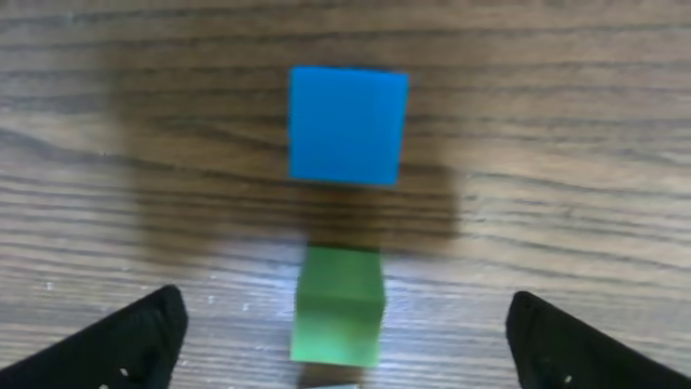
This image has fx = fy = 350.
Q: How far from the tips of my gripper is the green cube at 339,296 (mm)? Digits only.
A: 4
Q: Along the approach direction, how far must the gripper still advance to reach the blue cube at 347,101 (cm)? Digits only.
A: 0.7
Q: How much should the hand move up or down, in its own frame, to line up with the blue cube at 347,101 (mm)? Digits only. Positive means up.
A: 56
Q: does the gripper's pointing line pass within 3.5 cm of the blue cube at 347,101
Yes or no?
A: No.
